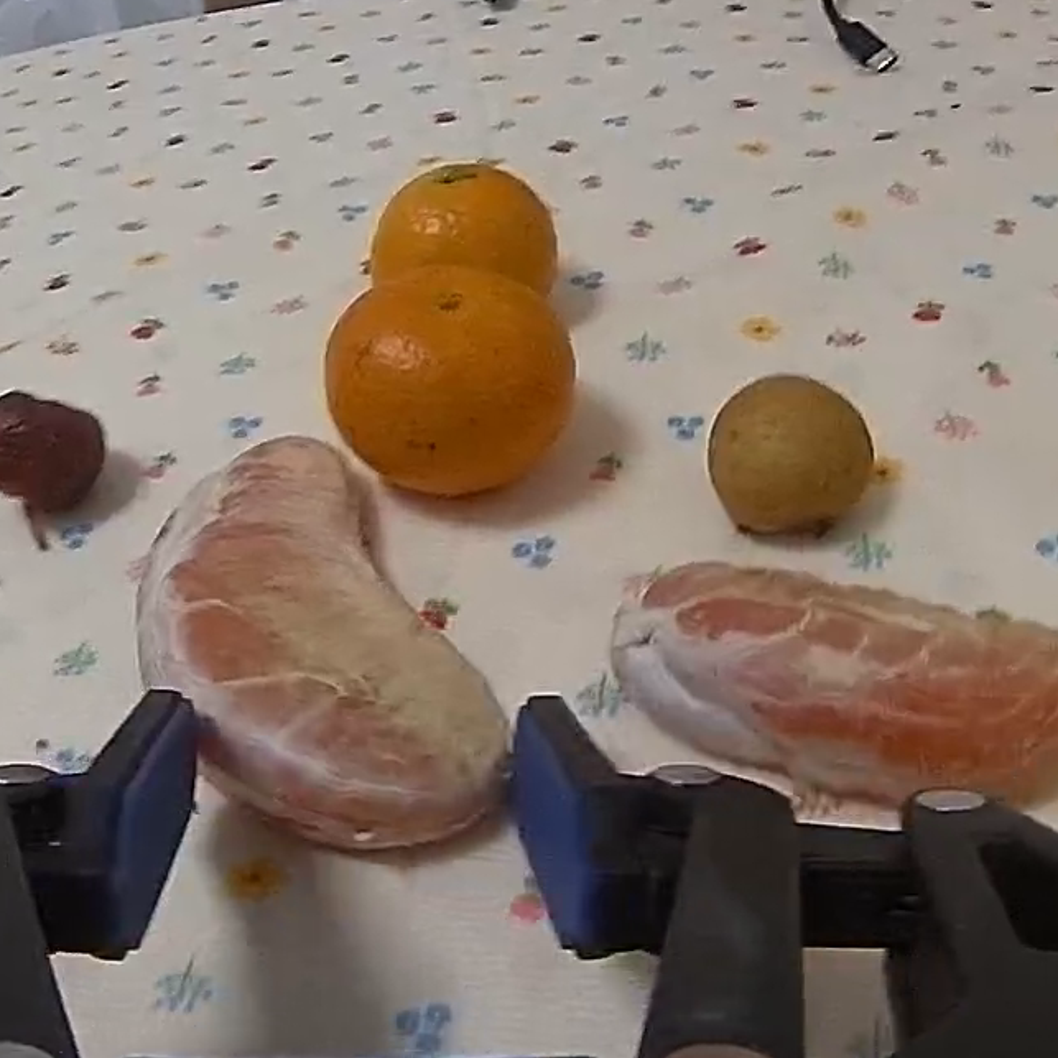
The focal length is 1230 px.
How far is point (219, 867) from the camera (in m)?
0.168
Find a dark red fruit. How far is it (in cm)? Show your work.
Position in the image: (40, 453)
Edge pixels: (24, 510), (51, 398)
Size in the image = sqrt((51 - 24)^2 + (510 - 398)^2) = 115 px
True size ≈ 2.3 cm
Depth = focal length * true size / size in the image = 1230 * 2.3 / 115 = 24.6 cm
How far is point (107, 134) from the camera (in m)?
0.411
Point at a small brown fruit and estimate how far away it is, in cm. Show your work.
Position in the image: (792, 453)
Edge pixels: (752, 381), (827, 531)
Size in the image = sqrt((827 - 752)^2 + (531 - 381)^2) = 168 px
True size ≈ 2.8 cm
Depth = focal length * true size / size in the image = 1230 * 2.8 / 168 = 20.5 cm
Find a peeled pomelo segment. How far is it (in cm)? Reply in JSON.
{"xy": [311, 642], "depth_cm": 17.0}
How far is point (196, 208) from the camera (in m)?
0.347
